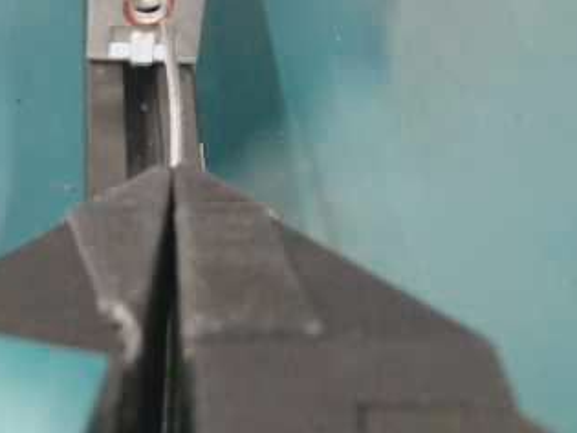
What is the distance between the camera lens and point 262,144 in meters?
0.261

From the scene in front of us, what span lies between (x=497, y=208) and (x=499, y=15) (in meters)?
0.070

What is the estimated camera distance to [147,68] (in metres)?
0.219

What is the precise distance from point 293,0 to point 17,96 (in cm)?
7.9

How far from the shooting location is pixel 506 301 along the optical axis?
24.1 centimetres

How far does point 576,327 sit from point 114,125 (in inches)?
3.96

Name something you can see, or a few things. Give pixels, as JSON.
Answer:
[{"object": "wire", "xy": [173, 96]}]

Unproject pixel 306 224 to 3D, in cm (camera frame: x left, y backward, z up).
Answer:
(-0.4, -24.7, -0.2)

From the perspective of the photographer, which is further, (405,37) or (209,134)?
(405,37)

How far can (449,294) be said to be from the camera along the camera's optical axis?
240 millimetres

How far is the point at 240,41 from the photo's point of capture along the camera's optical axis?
0.934 feet

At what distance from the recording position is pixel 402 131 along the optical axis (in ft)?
0.892

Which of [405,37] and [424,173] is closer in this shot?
[424,173]

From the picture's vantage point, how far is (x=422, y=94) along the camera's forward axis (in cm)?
28.2

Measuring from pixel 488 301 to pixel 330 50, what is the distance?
8.0cm

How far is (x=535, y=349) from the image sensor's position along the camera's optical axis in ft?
0.769

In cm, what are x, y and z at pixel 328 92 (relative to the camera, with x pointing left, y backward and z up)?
(-0.9, -27.7, 2.9)
